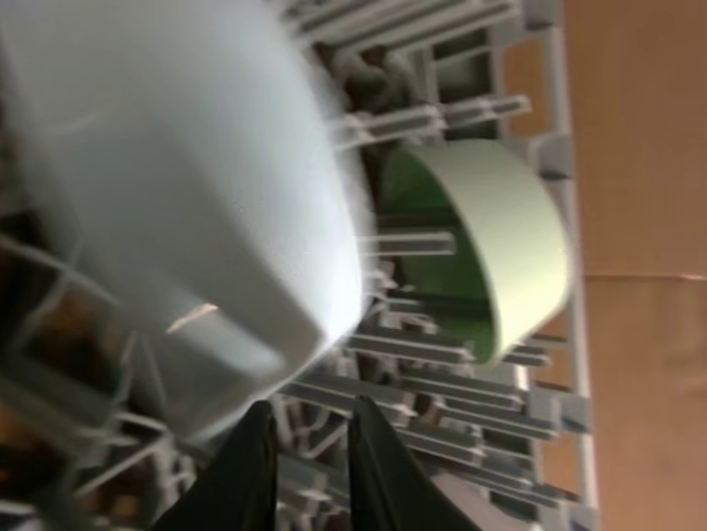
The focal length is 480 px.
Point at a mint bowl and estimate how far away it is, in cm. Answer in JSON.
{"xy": [501, 235], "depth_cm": 20.3}
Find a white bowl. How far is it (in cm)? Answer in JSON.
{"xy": [176, 192], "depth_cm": 14.7}
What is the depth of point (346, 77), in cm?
28.4
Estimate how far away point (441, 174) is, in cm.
20.8
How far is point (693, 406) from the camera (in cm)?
41.5
